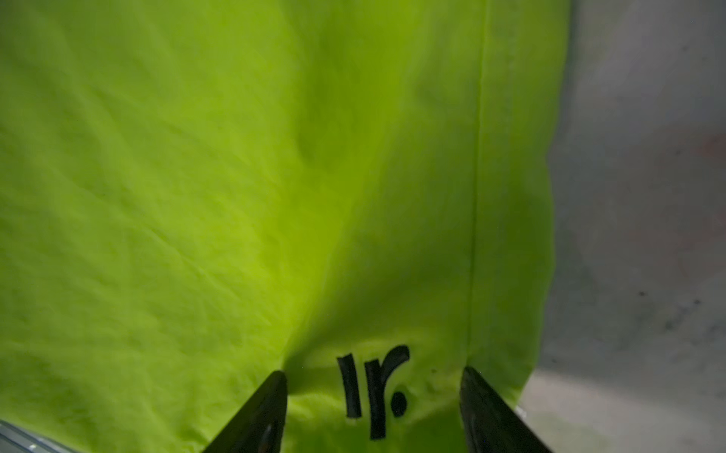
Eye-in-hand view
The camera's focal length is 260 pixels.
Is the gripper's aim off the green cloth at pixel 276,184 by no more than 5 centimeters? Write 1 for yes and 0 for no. 0
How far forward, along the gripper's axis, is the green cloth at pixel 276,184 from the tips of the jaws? 0.9 inches.
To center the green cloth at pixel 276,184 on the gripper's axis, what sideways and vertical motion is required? Left 1.2 inches and up 2.5 inches.
